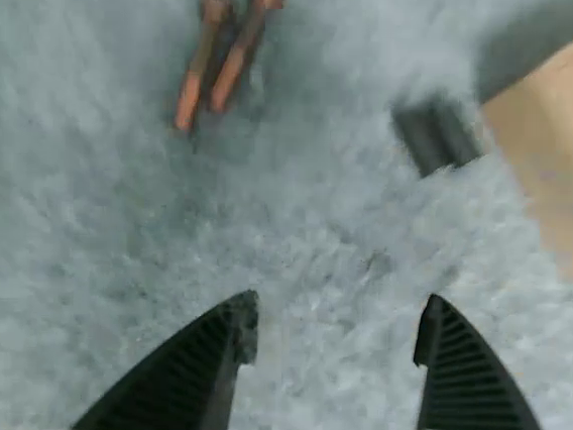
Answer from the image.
Q1. what's the real distance the dark sleeves located at x=435, y=132 to the surface at x=184, y=295
A1. 15.1 cm

Q2. I want to know how far the surface at x=518, y=351 is from the camera.
A2. 23.3 cm

Q3. Distance of the dark sleeves located at x=435, y=132 from the lens?
A3. 23.4 cm

Q4. Which one is closer to the lens, the surface at x=395, y=5 or the surface at x=184, y=295, in this image?
A4. the surface at x=184, y=295

Q5. So how far away from us is the surface at x=256, y=180 in this picture?
A5. 23.4 cm

Q6. Range to the surface at x=43, y=184?
A6. 22.3 cm

